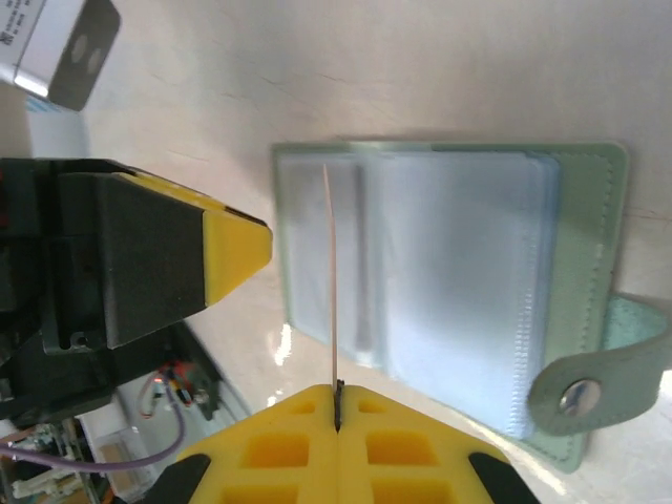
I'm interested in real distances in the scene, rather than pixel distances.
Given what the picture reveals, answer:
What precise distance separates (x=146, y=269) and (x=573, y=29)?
0.14 metres

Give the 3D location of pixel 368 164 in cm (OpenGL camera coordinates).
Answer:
(1.5, 3.6, -16.9)

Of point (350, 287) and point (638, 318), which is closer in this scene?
point (638, 318)

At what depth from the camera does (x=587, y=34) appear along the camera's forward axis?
0.10 meters

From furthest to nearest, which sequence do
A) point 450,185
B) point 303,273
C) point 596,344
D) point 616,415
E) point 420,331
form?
point 303,273, point 420,331, point 450,185, point 596,344, point 616,415

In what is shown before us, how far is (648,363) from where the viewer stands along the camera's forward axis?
9.8 centimetres

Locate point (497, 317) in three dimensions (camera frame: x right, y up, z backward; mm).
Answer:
(57, -22, -142)

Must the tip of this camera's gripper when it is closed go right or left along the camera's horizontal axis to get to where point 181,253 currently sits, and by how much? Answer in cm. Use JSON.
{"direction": "left", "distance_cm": 5.3}

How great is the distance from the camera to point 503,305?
14.0 centimetres

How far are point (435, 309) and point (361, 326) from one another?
0.150ft

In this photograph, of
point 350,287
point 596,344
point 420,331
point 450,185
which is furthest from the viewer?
point 350,287

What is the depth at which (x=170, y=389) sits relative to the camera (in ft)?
1.52

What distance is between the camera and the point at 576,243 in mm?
119

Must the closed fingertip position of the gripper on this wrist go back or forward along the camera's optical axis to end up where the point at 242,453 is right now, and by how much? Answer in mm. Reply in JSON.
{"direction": "back", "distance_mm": 27}

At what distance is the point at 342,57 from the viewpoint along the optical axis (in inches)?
6.62

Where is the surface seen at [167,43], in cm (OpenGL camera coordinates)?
(-11.3, 14.5, -28.3)

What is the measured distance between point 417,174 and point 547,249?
5.2 cm

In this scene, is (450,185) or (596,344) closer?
(596,344)

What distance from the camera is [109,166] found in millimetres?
170

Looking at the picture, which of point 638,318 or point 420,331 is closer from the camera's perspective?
point 638,318

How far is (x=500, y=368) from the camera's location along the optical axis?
144 millimetres

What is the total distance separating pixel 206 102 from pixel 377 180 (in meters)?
0.15

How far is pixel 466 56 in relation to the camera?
0.13m

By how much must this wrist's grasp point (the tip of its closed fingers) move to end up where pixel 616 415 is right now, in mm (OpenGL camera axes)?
(67, -3, -4)

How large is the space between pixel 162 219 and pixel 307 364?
0.469 ft

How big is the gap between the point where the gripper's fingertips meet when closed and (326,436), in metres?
0.03

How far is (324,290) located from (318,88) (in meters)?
0.10
